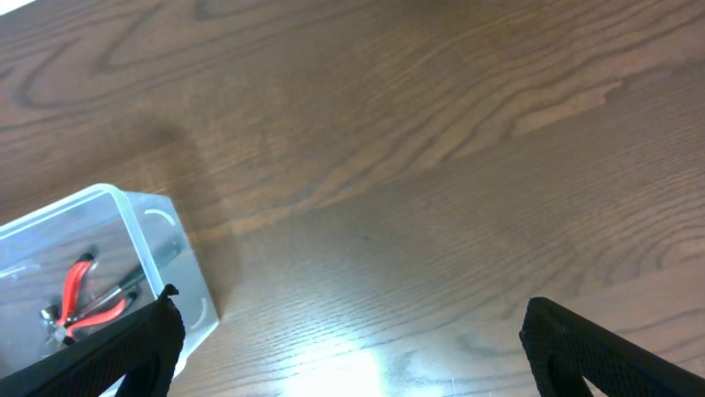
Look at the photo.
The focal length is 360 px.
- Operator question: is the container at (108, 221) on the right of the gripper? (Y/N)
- N.
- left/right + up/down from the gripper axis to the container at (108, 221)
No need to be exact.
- 28 cm left, 13 cm down.
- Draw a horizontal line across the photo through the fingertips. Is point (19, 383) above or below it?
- Below.
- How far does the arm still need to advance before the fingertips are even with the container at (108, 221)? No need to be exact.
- 29 cm.
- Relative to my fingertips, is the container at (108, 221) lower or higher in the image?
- Higher.
